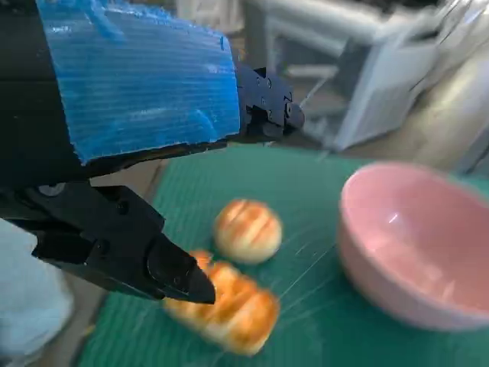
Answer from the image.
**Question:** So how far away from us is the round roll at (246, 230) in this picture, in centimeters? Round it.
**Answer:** 32 cm

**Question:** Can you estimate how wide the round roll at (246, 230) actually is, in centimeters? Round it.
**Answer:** 8 cm

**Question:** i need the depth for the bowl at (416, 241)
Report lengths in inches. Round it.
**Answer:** 15 in

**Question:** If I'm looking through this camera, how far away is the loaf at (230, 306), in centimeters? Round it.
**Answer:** 25 cm

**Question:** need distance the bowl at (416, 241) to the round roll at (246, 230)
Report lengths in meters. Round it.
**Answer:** 0.23 m

